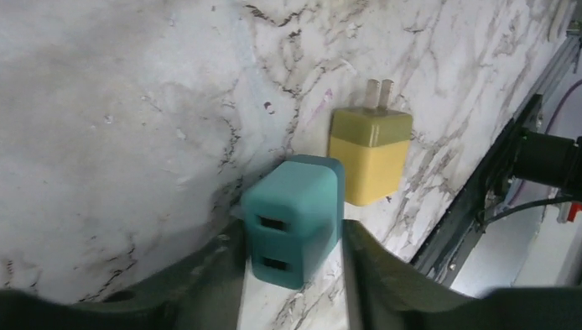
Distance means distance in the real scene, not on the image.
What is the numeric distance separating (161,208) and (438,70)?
212mm

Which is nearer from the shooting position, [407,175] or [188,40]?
[188,40]

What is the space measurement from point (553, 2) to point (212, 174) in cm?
49.1

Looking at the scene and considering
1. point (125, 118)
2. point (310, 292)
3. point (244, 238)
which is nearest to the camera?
point (125, 118)

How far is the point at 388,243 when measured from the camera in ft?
0.89

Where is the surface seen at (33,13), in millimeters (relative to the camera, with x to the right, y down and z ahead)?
(-62, -36, 92)

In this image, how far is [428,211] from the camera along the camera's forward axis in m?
0.32

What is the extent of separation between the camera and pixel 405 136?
0.19 metres

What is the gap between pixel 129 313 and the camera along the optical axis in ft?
0.18

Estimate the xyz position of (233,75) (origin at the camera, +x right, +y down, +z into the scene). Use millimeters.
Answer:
(-21, -33, 137)

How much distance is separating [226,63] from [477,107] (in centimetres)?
28.4

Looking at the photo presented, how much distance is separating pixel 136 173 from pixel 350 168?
3.88 inches

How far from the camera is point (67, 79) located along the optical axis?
0.10 meters

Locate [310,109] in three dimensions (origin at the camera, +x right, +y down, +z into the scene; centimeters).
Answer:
(0.9, -2.6, 17.1)

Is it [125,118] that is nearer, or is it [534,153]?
[125,118]

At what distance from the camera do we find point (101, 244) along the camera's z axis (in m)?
0.12

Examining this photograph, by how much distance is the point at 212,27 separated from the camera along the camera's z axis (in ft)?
0.41

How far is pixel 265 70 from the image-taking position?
0.479 ft

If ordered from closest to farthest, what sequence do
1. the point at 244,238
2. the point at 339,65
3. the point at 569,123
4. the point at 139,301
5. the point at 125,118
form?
the point at 139,301 → the point at 125,118 → the point at 244,238 → the point at 339,65 → the point at 569,123

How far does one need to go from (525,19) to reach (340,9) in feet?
1.02

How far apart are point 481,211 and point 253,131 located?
1.223 feet

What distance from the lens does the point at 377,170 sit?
0.590 feet

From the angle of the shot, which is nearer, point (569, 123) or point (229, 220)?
point (229, 220)
